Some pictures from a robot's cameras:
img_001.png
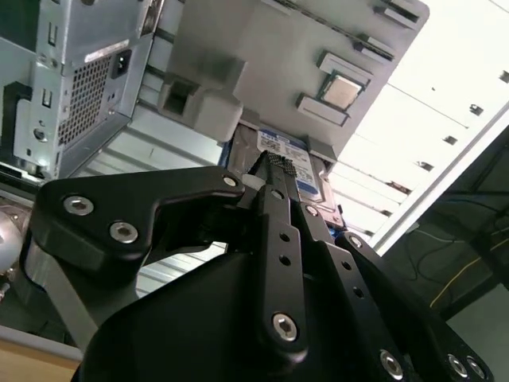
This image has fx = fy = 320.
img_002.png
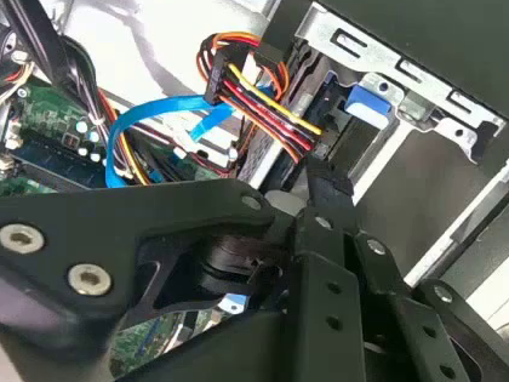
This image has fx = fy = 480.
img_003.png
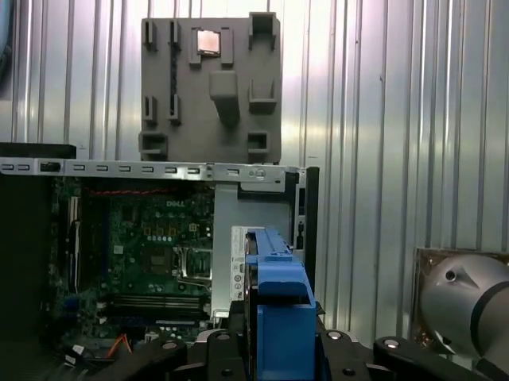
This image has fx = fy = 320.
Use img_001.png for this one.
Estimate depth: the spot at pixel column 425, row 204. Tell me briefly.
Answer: About 41.8 cm.
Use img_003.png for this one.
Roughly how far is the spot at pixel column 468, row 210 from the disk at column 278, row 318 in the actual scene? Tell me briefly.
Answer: ~49.6 cm
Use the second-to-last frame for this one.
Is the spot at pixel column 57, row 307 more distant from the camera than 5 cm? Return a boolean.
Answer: true
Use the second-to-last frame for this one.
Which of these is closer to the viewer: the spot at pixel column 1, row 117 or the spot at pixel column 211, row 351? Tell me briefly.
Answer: Going with the spot at pixel column 211, row 351.
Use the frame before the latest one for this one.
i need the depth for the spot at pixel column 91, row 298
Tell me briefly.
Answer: Around 6.8 cm.
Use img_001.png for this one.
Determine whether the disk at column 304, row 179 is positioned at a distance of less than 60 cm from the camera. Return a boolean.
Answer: true
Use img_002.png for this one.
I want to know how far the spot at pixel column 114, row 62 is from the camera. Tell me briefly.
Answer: 31.0 cm.
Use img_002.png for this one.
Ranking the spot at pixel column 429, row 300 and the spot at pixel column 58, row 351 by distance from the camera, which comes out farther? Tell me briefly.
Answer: Looks like the spot at pixel column 429, row 300.
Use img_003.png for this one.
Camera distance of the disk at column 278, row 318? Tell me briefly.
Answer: 11.2 cm.
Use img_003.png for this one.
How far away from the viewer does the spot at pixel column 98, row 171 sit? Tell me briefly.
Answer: Roughly 30.1 cm.
